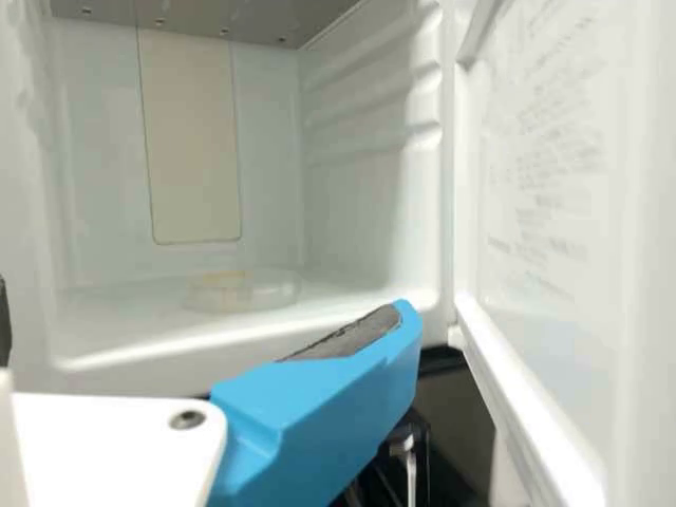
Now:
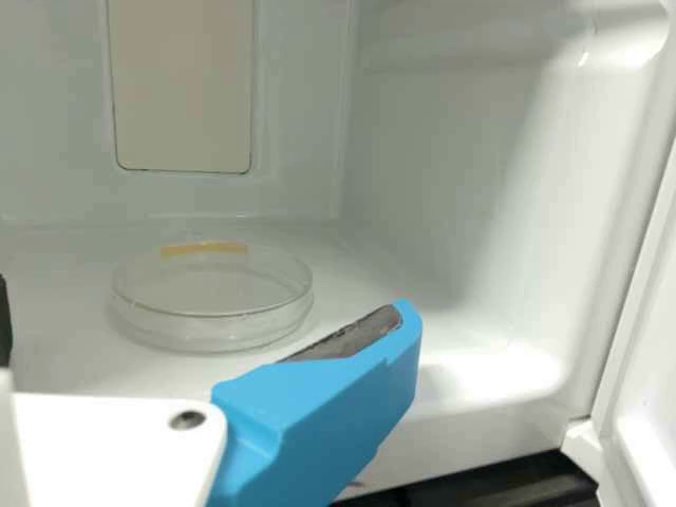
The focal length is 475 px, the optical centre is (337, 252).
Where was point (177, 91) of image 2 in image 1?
[191, 190]
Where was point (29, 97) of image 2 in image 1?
[94, 204]
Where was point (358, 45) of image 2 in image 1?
[304, 150]
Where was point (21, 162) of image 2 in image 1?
[89, 247]
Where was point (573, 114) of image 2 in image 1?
[415, 171]
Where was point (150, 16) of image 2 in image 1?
[172, 146]
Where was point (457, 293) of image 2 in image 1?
[384, 279]
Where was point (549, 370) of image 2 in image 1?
[428, 295]
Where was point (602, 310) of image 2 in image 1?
[444, 258]
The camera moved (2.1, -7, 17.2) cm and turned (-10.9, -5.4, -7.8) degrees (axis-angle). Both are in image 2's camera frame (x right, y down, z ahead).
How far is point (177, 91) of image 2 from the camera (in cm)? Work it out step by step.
In image 1: (191, 190)
Lens distortion: small
Without the rotation = (191, 190) rotated by (10.9, 5.4, 7.8) degrees = (249, 80)
Disparity in x = 249 - 177 = 72 px
Pixels from centre = 249 - 337 = -88 px
Depth = (focal length × move right - pixels from centre × move ahead) / disparity = (475 × 2.1 - (-88) × 17.2) / 72 = (997.5 - (-1513.6)) / 72 = 2511.1 / 72 = 34.9 cm
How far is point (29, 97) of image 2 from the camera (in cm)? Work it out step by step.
In image 1: (94, 204)
Lens distortion: small
Without the rotation = (94, 204) rotated by (10.9, 5.4, 7.8) degrees = (154, 84)
Disparity in x = 154 - 29 = 125 px
Pixels from centre = 154 - 337 = -183 px
Depth = (focal length × move right - pixels from centre × move ahead) / disparity = (475 × 2.1 - (-183) × 17.2) / 125 = (997.5 - (-3147.6)) / 125 = 4145.1 / 125 = 33.2 cm
